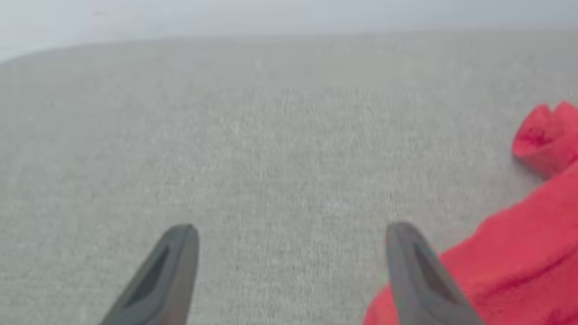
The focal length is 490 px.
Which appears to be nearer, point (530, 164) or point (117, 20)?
point (530, 164)

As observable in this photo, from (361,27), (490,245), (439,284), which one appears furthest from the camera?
(361,27)

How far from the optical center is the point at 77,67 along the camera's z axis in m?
0.380

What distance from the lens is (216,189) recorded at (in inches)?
10.05

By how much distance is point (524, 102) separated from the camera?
0.951ft

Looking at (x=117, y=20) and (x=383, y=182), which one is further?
(x=117, y=20)

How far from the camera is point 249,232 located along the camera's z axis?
9.06 inches

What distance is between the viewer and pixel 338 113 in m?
0.298

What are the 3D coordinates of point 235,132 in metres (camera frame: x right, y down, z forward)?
(-0.031, -0.017, 0.291)

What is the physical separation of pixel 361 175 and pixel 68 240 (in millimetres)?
150

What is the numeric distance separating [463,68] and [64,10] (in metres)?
0.492

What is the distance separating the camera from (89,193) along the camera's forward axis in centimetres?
26.5

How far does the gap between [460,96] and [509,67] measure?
0.052 metres

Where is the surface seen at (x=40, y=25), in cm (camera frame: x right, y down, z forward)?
(-30.8, -16.9, 62.2)

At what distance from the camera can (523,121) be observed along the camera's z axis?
0.253m

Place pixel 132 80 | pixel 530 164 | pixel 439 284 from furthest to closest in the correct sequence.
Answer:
pixel 132 80 > pixel 530 164 > pixel 439 284

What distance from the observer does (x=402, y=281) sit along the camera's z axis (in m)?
0.089

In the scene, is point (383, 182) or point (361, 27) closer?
point (383, 182)

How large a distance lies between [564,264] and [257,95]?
0.211 meters

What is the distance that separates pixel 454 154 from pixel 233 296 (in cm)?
13.9

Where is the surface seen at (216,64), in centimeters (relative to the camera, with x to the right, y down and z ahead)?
(-5.2, -7.0, 36.1)

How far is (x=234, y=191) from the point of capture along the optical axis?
25.3 centimetres

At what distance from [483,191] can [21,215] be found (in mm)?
240
